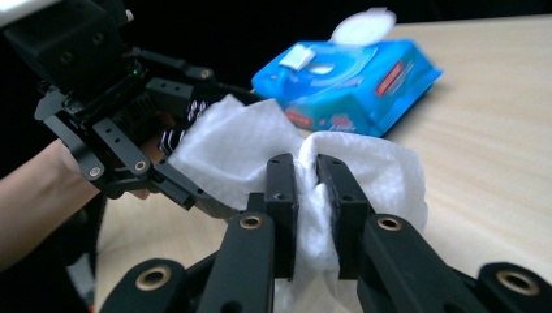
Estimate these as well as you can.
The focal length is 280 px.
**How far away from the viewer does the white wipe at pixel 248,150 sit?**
Approximately 12 cm

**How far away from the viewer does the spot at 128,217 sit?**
Approximately 38 cm

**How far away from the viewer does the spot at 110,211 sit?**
Approximately 41 cm

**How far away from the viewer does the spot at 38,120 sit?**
Approximately 15 cm

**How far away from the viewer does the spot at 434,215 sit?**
Approximately 20 cm

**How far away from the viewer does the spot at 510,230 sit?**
Approximately 18 cm

